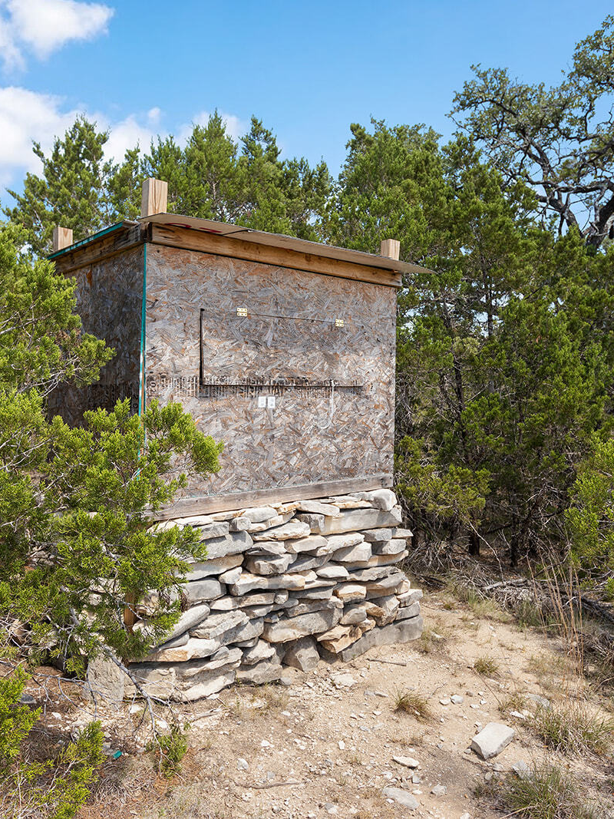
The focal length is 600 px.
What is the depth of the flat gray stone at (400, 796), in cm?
372.1
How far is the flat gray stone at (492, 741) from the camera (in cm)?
423.8
